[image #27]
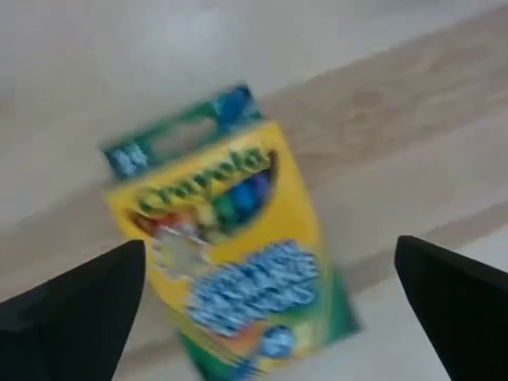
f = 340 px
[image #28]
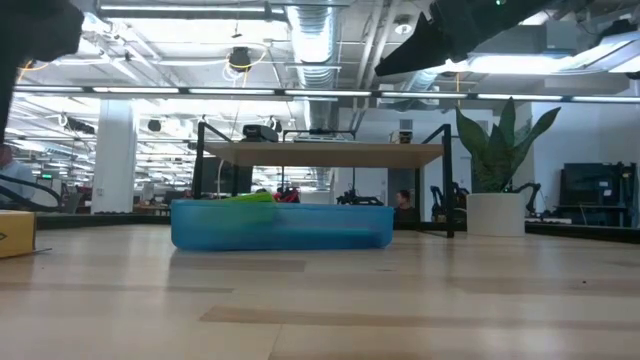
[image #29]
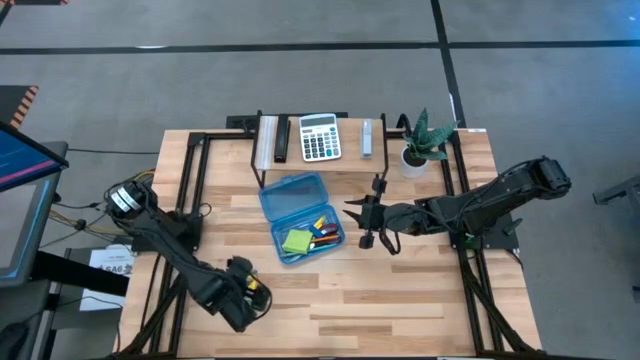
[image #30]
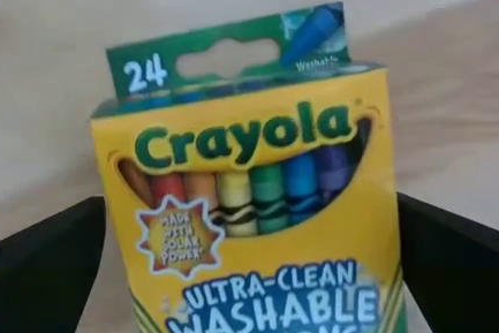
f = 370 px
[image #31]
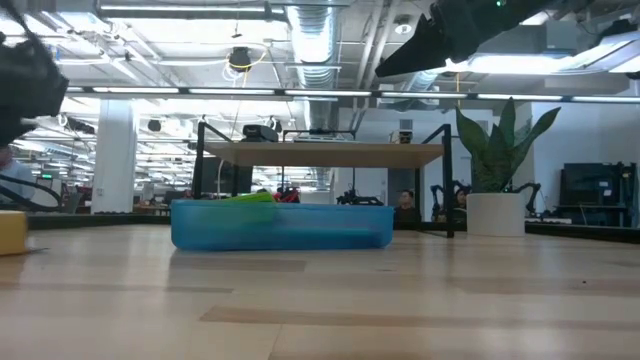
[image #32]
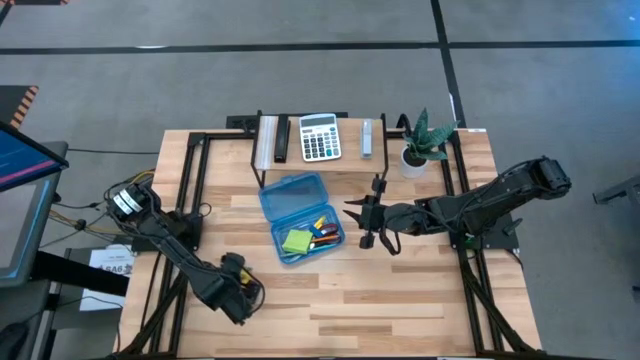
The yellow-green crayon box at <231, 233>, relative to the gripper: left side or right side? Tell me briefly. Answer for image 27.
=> For the yellow-green crayon box at <231, 233>, it's left.
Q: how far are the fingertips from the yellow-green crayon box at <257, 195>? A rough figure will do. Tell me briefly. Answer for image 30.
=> It measures 2 cm.
